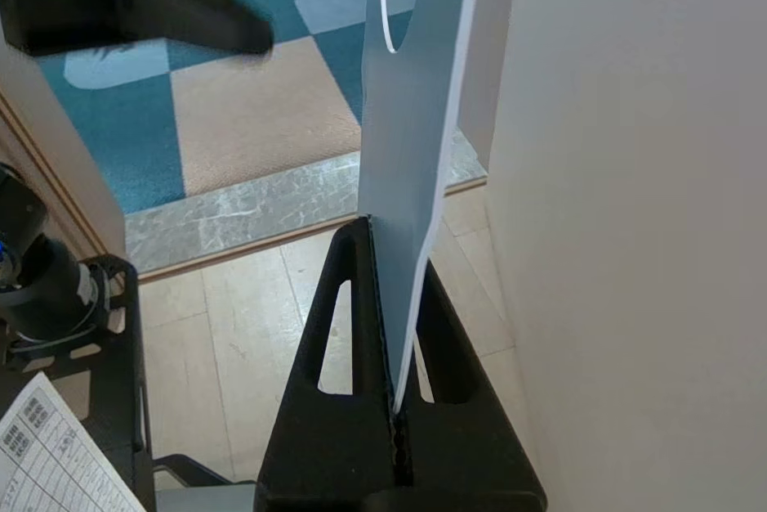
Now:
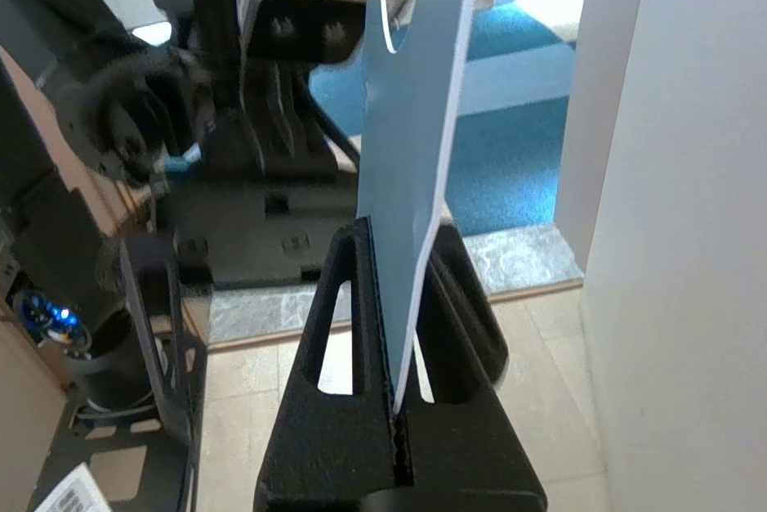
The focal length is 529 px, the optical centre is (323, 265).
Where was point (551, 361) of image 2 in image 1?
[462, 255]
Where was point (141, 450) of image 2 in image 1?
[85, 374]
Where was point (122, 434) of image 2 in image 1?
[61, 362]
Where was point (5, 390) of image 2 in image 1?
out of view
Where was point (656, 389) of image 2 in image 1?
[554, 265]
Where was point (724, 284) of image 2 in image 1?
[609, 160]
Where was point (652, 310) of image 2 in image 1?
[549, 195]
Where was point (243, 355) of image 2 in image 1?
[166, 283]
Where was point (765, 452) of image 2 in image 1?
[642, 299]
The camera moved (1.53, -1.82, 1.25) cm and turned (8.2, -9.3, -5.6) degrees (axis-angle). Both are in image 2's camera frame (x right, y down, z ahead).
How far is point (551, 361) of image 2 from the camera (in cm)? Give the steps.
Same point in image 1: (462, 255)
Lens distortion: small
With the camera's turn undone = (462, 255) rotated by (-8.2, 9.3, 5.6) degrees = (557, 352)
Parallax in y = 352 − 361 = -9 px, too small to triangulate
Depth by eye ≈ 109.1 cm
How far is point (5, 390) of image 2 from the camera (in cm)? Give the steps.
Same point in image 1: out of view, so can't triangulate
Depth by eye ≈ 93.7 cm
